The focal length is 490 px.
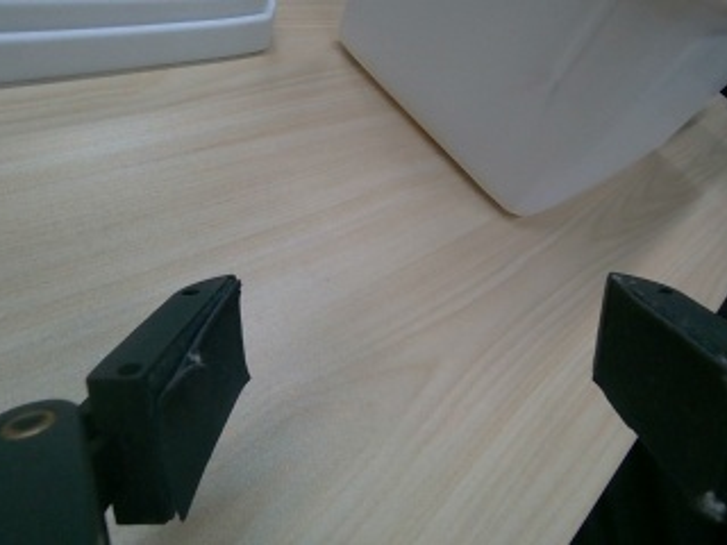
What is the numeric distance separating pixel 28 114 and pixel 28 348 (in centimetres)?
10.3

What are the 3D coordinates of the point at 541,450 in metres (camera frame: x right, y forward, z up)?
(0.066, 0.181, -0.066)

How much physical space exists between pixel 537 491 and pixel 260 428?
0.099 meters

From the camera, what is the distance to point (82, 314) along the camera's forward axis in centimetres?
15.9

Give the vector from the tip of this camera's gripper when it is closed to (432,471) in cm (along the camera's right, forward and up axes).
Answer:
(1.1, 4.9, -5.8)

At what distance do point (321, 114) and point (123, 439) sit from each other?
0.222m

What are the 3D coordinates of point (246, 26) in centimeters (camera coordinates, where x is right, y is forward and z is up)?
(-6.1, 25.7, 12.9)

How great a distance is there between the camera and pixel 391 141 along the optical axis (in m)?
0.268

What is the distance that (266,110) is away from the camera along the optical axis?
0.814ft

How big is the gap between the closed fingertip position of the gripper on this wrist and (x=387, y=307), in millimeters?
87

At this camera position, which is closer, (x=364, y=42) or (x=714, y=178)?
(x=364, y=42)

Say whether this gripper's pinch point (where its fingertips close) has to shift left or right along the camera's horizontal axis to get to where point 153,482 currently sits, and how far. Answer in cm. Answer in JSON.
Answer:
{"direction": "left", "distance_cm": 4.1}

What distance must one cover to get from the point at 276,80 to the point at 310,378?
0.560 ft

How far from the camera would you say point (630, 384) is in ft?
0.289

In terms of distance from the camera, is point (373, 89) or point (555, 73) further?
point (373, 89)

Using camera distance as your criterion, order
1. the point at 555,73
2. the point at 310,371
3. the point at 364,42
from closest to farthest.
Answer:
the point at 310,371
the point at 555,73
the point at 364,42

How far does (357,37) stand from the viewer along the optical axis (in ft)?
0.940

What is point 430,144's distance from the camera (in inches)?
11.05

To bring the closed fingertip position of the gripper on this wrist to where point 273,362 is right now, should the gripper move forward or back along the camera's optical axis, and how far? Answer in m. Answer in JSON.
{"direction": "forward", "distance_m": 0.057}

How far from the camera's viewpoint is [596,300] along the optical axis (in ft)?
0.801

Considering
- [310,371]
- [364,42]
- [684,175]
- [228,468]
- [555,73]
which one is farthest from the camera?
[684,175]

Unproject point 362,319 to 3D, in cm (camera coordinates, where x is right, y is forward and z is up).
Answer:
(0.0, 19.3, -1.8)

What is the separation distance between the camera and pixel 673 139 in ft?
1.298

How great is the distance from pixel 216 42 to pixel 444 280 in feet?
0.549

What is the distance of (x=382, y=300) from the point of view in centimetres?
20.2

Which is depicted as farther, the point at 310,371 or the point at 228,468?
the point at 310,371

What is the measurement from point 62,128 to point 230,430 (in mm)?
141
